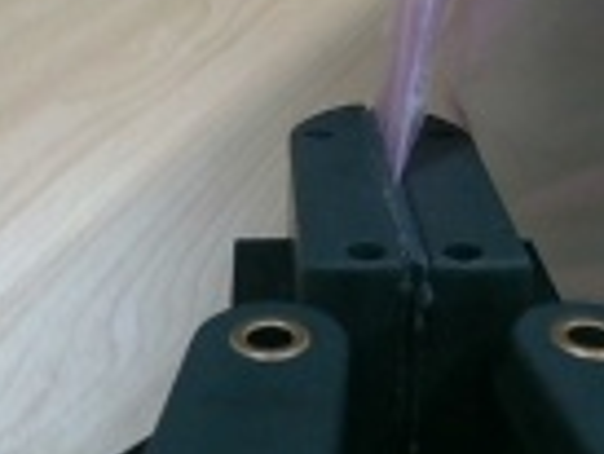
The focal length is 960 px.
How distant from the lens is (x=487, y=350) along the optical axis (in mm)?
85

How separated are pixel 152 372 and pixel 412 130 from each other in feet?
0.518

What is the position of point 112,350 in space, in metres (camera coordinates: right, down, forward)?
(-0.049, 0.032, 0.251)

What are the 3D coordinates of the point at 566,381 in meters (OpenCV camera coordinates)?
(0.019, 0.011, 0.070)

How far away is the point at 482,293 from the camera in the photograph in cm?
8.4

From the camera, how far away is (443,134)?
0.113m

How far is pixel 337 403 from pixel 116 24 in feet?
0.961

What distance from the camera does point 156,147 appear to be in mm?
301

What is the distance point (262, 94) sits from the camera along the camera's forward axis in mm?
325

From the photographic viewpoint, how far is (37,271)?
0.265 m

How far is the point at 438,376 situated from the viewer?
3.37 inches

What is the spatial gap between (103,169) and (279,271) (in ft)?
0.675

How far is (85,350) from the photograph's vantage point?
0.820 ft

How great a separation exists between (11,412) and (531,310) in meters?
0.185

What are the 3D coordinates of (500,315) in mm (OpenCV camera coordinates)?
(17, 8, 84)

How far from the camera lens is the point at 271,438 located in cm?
6.5
